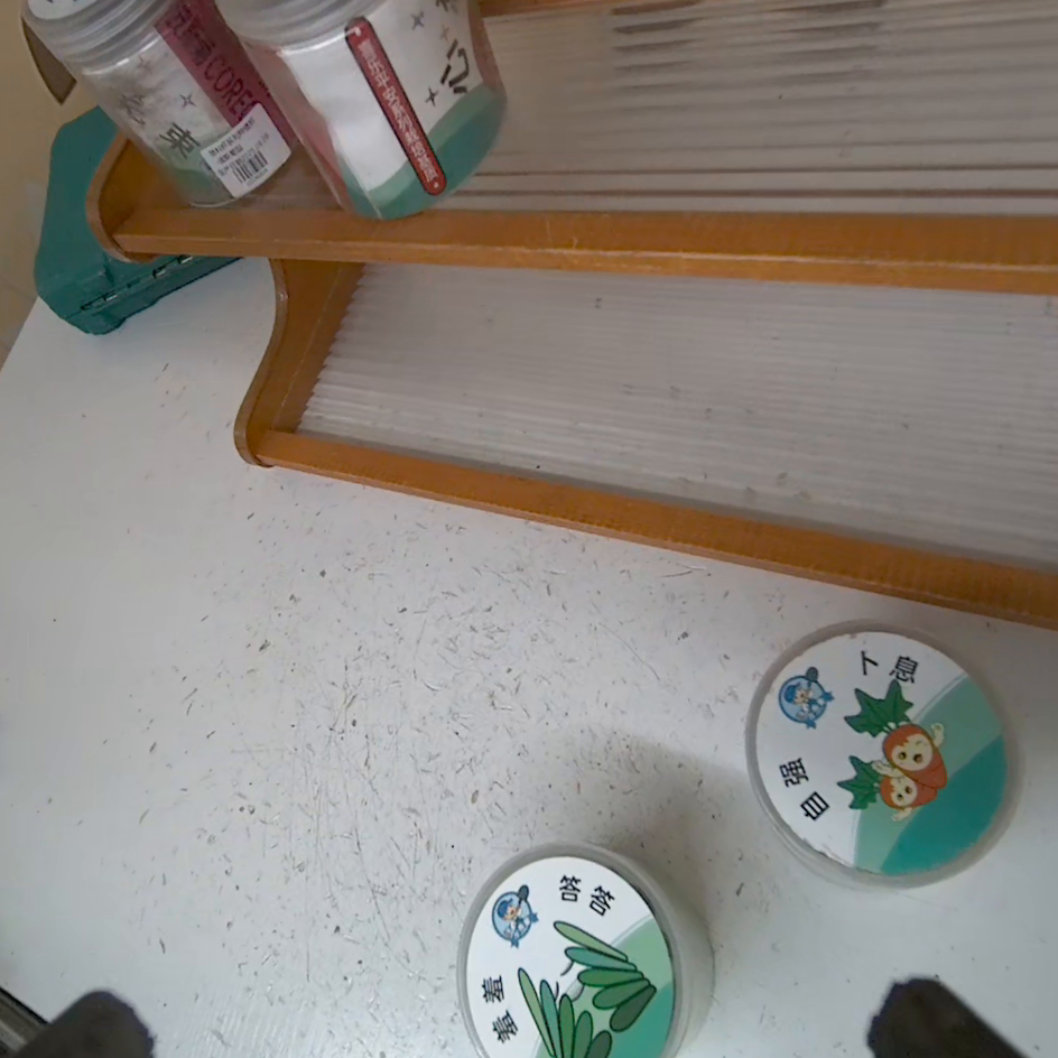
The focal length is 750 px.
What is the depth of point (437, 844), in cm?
38.6
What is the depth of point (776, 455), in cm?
38.4
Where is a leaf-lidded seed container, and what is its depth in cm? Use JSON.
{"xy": [584, 952], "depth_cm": 26.3}
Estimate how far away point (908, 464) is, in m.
0.359
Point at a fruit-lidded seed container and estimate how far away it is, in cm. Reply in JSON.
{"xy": [360, 27], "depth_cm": 24.4}
